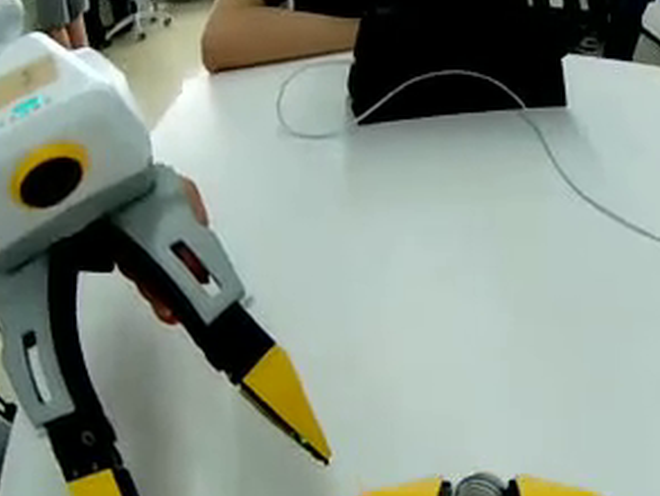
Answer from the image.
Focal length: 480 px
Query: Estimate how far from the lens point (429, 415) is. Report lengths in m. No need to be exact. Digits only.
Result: 0.22
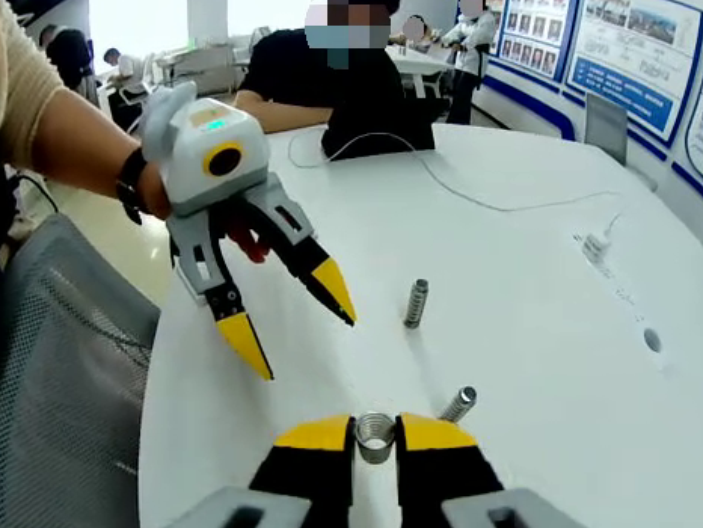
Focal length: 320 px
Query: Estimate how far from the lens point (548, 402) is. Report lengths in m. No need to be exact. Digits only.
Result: 0.24
